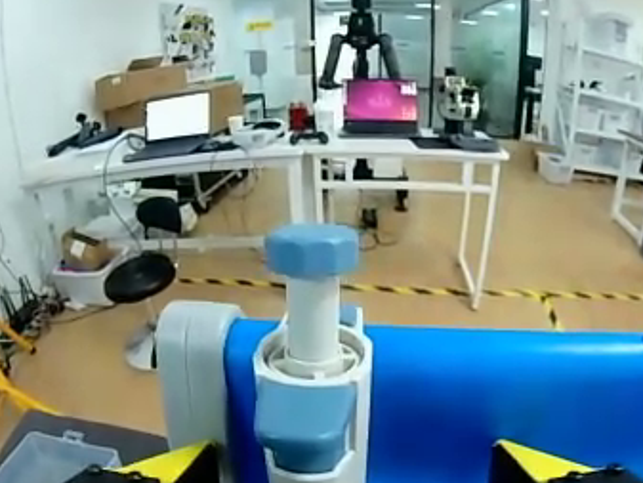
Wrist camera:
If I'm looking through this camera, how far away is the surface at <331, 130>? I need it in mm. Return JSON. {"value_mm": 1694}
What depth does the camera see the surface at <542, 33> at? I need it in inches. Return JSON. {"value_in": 166.3}
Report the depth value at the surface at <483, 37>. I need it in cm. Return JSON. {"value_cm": 475.0}
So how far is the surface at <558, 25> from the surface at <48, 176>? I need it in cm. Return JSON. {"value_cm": 477.3}
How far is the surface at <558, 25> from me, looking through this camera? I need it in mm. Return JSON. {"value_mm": 3469}
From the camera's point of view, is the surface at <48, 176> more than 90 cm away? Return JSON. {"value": true}
